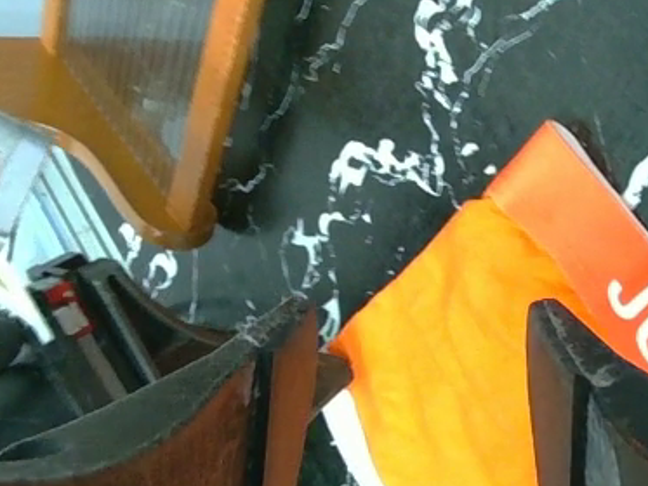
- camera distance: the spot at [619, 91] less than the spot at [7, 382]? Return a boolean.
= True
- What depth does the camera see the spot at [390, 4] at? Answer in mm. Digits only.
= 282
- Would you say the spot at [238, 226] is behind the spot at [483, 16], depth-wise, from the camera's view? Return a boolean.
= True
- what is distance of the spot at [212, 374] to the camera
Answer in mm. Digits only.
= 105
